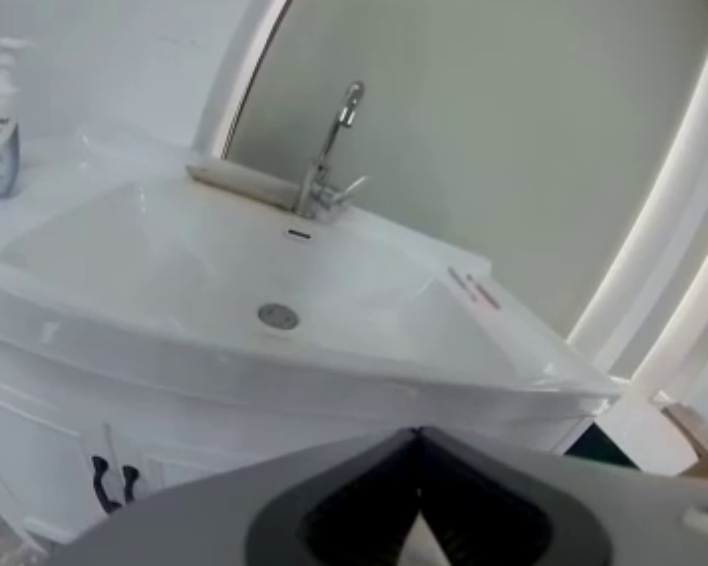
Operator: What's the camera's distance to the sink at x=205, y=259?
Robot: 51.1 cm.
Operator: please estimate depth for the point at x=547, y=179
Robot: 83.2 cm.
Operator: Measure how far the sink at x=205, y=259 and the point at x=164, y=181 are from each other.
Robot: 15.8 cm.
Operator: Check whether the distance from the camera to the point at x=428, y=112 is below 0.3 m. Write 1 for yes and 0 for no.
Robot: 0
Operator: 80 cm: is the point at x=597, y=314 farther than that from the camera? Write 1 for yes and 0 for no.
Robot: 1
